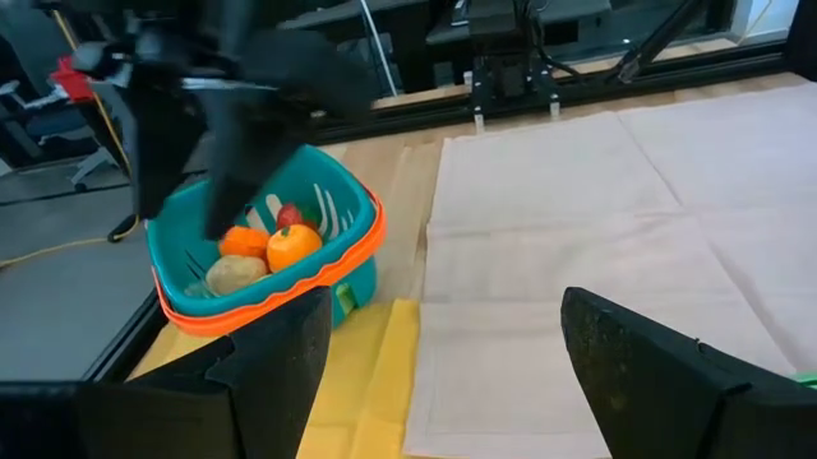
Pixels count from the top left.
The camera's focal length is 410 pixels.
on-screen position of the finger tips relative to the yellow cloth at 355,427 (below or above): Above.
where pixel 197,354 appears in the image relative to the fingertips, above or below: Below.
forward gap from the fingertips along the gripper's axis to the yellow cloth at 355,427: 11 centimeters.
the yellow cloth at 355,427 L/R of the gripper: Left.
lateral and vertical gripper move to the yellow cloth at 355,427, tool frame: 5 centimeters left, 16 centimeters down.
